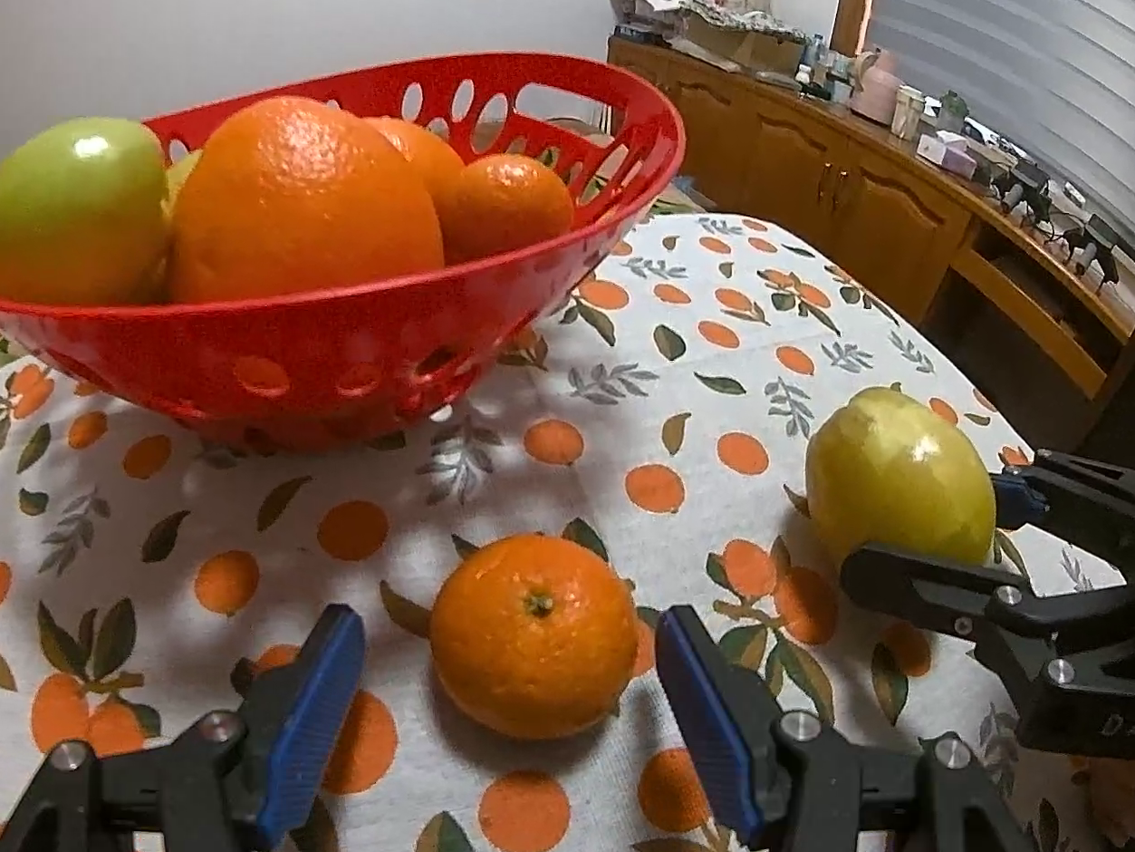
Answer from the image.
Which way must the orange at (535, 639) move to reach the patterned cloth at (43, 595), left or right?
Left.
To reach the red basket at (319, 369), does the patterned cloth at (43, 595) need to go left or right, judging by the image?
Right.
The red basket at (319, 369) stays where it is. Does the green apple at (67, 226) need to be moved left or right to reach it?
Right.
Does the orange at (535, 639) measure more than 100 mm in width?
Nope.
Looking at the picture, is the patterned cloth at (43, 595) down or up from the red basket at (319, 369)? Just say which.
Down.
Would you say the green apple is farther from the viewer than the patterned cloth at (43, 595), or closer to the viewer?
Closer.
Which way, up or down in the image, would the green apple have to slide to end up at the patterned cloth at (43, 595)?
Down.
